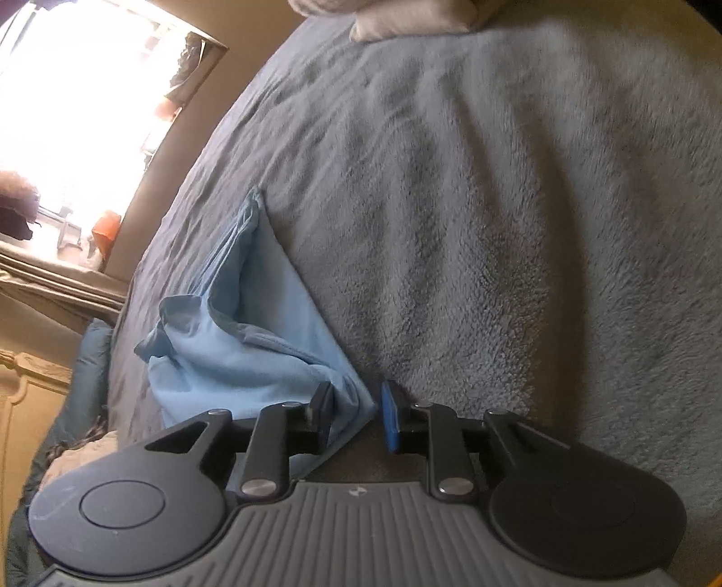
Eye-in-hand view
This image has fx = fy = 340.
In the real scene, the point at (113,333) and the point at (295,488) are separated by 142 cm, point to point.
The camera sees the point at (379,132) at a depth of 22 cm.
From where the picture was taken, the point at (376,302) is about 18 cm away.
Of the point at (245,267) and the point at (511,326), the one in front from the camera's view is the point at (511,326).
